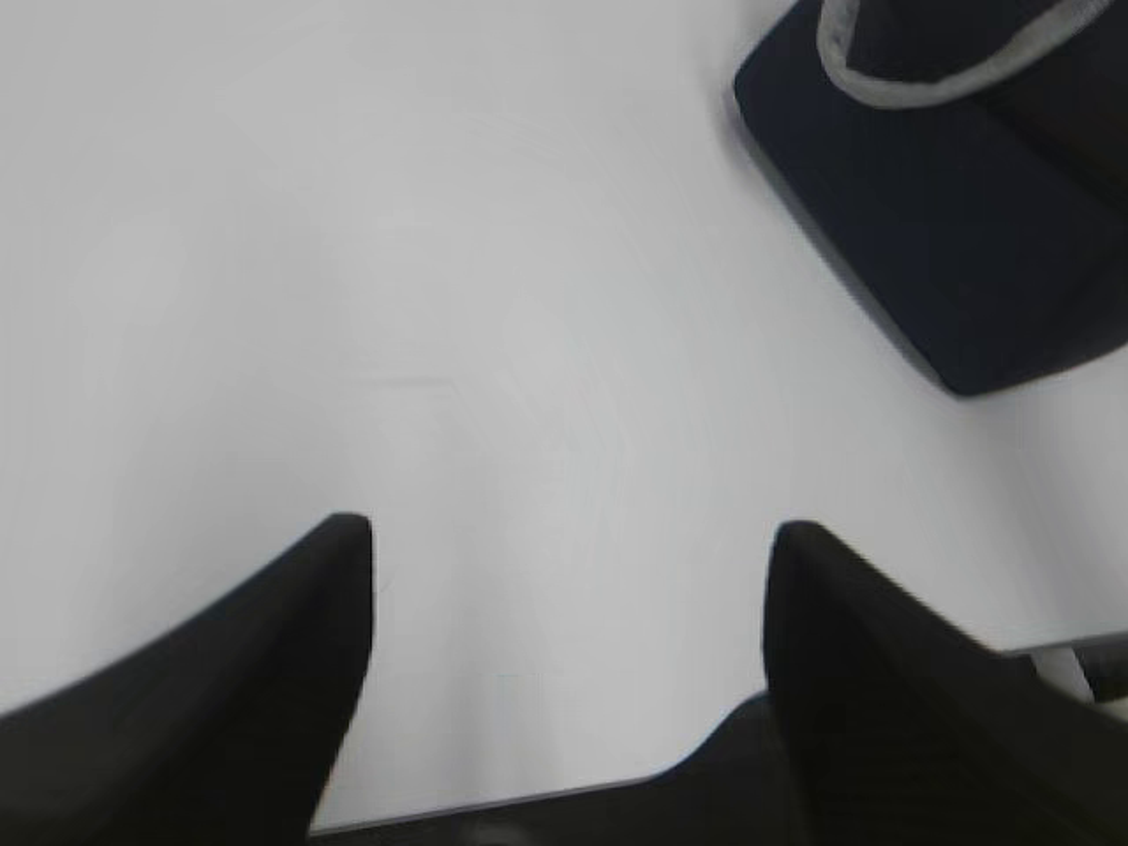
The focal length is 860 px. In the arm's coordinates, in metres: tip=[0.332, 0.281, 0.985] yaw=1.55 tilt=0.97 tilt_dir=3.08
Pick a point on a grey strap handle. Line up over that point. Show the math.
Grey strap handle: at (864, 89)
Going straight down, the gripper lands: below the picture
Offset right in the picture ≈ 0.147 m
Offset up in the picture ≈ 0.313 m
Picture right, in the arm's axes = (cos(yaw), sin(yaw)) = (cos(1.55), sin(1.55)) = (0.021, 1.000)
Picture up, in the arm's axes = (-sin(yaw), cos(yaw)) = (-1.000, 0.021)
Move = offset right · picture right + offset up · picture up = 0.147 · (0.021, 1.000) + 0.313 · (-1.000, 0.021) = (-0.310, 0.154) m
New position = tip + move = (0.332, 0.281) + (-0.310, 0.154) = (0.022, 0.435) m
Distance to move = √((-0.310)² + 0.154²) = 0.346 m
Lined up before the move (within 0.02 m)? 0.346 ≥ 0.02, so no
